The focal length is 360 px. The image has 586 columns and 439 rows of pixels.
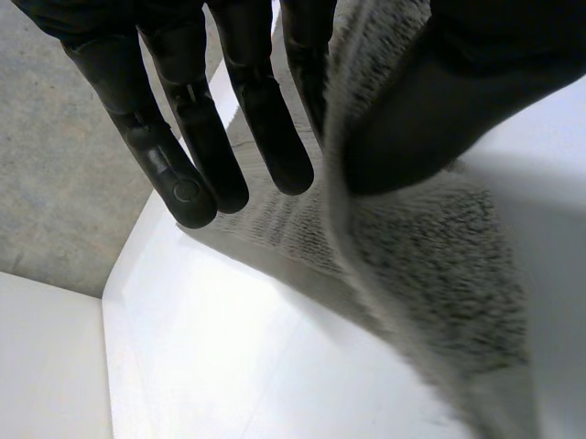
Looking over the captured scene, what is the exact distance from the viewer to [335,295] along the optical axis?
18.5 cm

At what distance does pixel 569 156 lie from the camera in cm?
12.9

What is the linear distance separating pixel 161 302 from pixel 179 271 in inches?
1.67

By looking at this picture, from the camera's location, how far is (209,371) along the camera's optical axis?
252mm

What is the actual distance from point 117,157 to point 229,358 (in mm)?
500

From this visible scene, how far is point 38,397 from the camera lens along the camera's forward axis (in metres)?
0.354

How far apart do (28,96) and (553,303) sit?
67.8 cm

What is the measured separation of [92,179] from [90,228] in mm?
85

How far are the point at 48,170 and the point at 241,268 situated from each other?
47.7cm

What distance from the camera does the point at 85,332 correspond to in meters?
0.507

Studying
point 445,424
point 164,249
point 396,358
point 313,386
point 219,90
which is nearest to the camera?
point 445,424

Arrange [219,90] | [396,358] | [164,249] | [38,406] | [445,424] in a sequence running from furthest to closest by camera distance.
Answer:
[219,90] → [164,249] → [38,406] → [396,358] → [445,424]

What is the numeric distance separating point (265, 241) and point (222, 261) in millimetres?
61

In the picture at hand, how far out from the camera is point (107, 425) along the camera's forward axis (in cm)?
35.7

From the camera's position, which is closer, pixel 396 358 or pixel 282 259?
pixel 396 358

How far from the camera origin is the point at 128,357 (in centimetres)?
40.0

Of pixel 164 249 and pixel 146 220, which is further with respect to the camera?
pixel 146 220

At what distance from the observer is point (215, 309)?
0.920ft

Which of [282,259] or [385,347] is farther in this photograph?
[282,259]

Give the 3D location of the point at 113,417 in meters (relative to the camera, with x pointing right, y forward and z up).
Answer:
(-0.186, 0.367, -0.201)

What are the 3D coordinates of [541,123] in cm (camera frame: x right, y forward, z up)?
(9.8, 14.1, 4.0)

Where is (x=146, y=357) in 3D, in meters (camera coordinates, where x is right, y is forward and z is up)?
(-0.146, 0.355, -0.134)

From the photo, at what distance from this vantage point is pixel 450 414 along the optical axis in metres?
0.123
